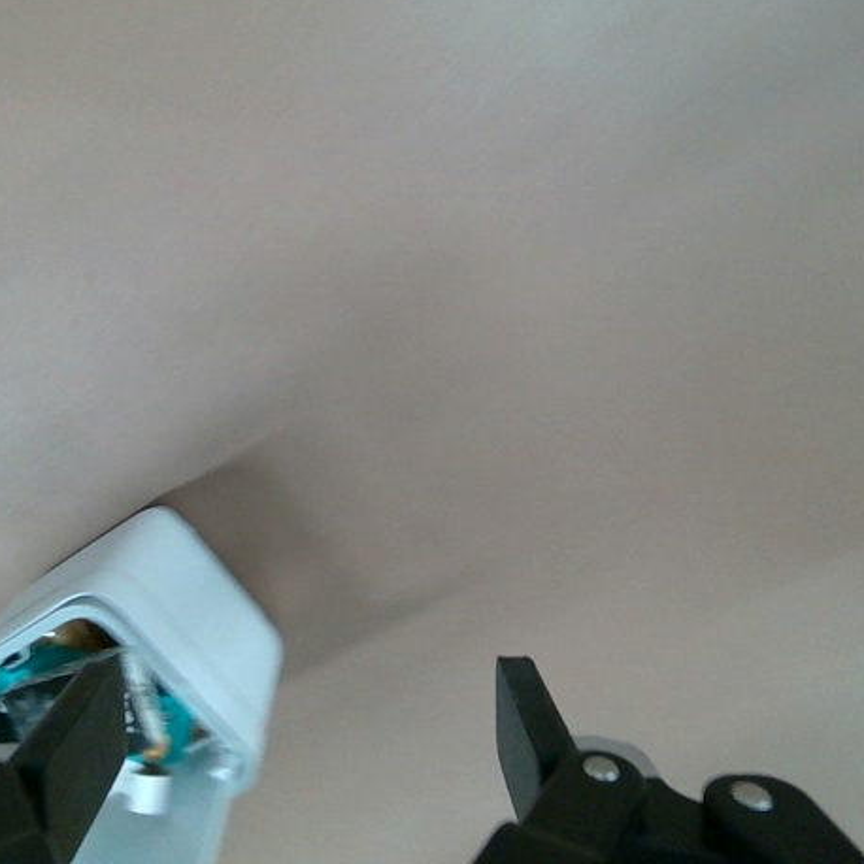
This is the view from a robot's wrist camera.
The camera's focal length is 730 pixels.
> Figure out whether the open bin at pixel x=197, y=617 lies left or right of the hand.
Left, judging by the image.
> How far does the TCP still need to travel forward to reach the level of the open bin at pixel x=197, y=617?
Looks like 9.7 inches.
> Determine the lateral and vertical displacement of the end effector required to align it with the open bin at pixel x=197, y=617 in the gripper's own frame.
Move 3.1 inches left and 3.4 inches down.
